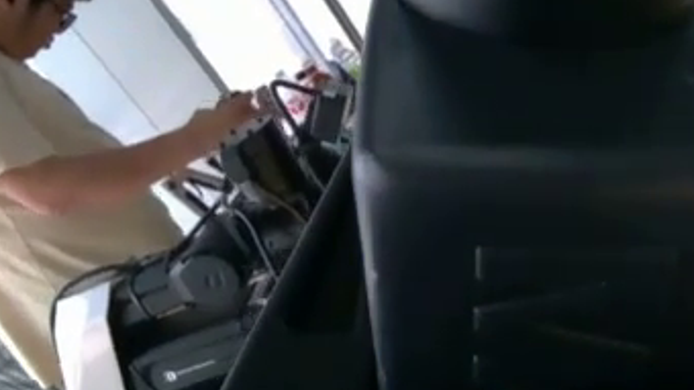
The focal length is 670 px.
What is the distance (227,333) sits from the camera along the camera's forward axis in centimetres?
70.5

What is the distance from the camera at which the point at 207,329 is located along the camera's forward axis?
2.344 feet

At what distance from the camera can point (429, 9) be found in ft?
0.21

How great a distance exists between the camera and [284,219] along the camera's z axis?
63.6cm

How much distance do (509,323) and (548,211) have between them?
0.01 metres

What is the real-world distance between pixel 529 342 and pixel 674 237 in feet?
0.06

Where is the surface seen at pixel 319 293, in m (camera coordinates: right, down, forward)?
(-0.003, 0.012, 0.086)

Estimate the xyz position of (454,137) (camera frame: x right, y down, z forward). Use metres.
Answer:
(0.009, -0.005, 0.054)

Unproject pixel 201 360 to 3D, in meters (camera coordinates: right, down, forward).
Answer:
(-0.146, 0.169, 0.728)

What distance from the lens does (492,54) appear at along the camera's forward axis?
60mm

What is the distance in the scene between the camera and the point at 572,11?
0.06m

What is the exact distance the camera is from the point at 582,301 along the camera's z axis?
58 mm

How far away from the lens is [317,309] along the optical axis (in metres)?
0.09

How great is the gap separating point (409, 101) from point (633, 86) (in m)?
0.02

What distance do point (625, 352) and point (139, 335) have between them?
0.73m

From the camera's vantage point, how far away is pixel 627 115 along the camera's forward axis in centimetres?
5.3
